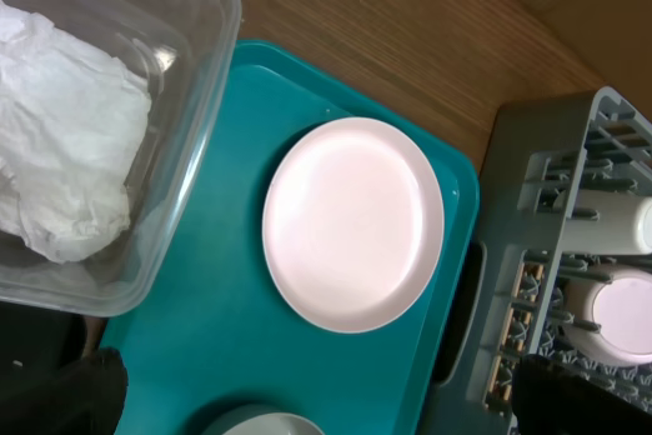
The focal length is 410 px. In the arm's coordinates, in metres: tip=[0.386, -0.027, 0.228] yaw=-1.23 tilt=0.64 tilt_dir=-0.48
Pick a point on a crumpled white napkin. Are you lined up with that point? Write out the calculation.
Crumpled white napkin: at (34, 125)
Going straight down, the gripper lands at: (169, 258)
Offset right in the image ≈ -0.079 m
Offset up in the image ≈ 0.084 m
Image right, in the arm's axes = (cos(yaw), sin(yaw)) = (cos(-1.23), sin(-1.23)) = (0.334, -0.942)
Image up, in the arm's axes = (-sin(yaw), cos(yaw)) = (0.942, 0.334)
Move = offset right · image right + offset up · image up = -0.079 · (0.334, -0.942) + 0.084 · (0.942, 0.334) = (0.053, 0.102) m
New position = tip + move = (0.386, -0.027) + (0.053, 0.102) = (0.439, 0.075) m
Length of the move = √(0.053² + 0.102²) = 0.115 m
Lined up (within 0.02 m)? 0.115 ≥ 0.02, so no
